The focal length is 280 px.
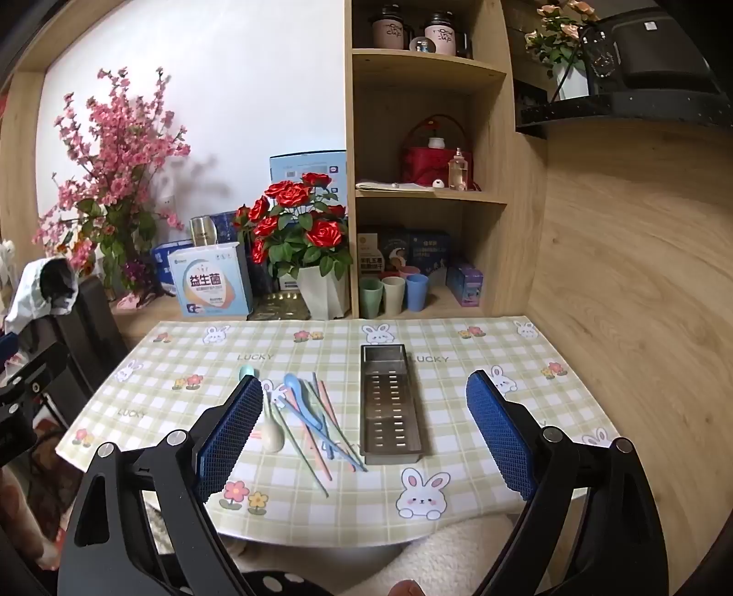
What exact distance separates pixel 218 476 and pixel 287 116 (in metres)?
1.116

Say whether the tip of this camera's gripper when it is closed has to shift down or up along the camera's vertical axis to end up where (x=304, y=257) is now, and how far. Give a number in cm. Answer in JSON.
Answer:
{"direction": "up", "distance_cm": 15.0}

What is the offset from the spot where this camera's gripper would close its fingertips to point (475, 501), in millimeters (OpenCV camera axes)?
(164, 249, 185)

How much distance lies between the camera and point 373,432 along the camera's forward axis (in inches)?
17.87

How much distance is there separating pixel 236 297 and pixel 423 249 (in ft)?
2.209

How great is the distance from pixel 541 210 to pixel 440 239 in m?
0.401

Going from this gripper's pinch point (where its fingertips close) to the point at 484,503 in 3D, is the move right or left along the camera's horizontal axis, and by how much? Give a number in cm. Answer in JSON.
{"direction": "right", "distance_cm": 17.6}

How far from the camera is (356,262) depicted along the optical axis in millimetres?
726

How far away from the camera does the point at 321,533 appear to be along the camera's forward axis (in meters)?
0.284

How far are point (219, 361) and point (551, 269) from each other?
909 mm

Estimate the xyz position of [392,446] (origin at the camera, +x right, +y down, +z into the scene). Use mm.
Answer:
(50, 234, 424)

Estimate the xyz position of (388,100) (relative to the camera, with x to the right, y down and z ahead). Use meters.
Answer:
(0.093, -0.721, 0.811)

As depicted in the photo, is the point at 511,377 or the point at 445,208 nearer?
the point at 511,377

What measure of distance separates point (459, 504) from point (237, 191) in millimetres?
1171

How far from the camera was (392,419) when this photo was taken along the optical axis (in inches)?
18.80

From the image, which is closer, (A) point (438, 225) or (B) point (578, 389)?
(B) point (578, 389)

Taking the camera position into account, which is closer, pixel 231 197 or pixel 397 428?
pixel 397 428

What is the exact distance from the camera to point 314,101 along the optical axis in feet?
2.748

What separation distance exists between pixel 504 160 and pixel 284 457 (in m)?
0.853

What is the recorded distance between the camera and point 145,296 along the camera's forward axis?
0.991 meters

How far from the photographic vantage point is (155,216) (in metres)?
0.974

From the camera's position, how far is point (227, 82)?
0.764m

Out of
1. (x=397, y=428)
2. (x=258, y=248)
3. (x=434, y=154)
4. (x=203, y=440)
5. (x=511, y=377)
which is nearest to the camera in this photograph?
(x=203, y=440)

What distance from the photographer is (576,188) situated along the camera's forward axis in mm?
497

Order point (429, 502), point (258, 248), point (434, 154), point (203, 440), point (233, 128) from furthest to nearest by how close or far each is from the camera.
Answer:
point (233, 128)
point (434, 154)
point (258, 248)
point (429, 502)
point (203, 440)

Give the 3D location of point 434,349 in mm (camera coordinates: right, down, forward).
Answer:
(175, 109, 666)

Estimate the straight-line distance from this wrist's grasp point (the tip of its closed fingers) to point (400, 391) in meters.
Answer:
0.440
